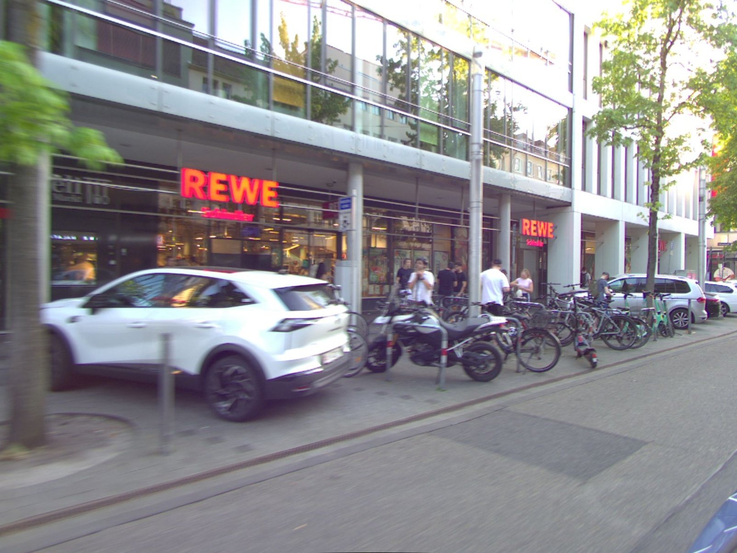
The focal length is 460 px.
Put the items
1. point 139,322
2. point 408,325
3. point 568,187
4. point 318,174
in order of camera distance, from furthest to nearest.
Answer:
point 568,187 > point 318,174 > point 408,325 > point 139,322

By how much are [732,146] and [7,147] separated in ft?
91.7

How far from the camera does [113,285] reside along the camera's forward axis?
5.69 meters

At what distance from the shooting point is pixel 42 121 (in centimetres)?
367

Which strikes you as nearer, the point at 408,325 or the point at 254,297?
the point at 254,297

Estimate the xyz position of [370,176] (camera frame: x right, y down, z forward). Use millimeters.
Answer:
(48, -2663, 12644)

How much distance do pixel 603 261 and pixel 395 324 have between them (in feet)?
55.6

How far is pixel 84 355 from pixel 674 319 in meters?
13.6

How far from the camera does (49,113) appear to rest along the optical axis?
3438mm

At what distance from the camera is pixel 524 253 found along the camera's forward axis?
70.1 ft

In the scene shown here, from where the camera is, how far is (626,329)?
33.0 feet

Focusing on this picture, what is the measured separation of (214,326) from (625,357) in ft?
25.9

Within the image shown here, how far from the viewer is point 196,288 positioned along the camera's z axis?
5.22 m

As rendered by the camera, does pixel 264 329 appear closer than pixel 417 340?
Yes

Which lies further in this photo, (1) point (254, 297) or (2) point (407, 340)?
(2) point (407, 340)

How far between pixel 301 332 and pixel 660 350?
29.2ft

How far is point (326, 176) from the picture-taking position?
12696 mm

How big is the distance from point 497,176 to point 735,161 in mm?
17486

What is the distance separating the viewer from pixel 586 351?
27.8ft

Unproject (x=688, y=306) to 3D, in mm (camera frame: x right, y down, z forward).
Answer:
(10087, 893, 14233)

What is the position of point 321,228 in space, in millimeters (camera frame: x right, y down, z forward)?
(-1471, -1454, 14444)

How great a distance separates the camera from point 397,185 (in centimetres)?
1378

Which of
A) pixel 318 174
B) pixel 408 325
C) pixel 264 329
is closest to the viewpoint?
pixel 264 329
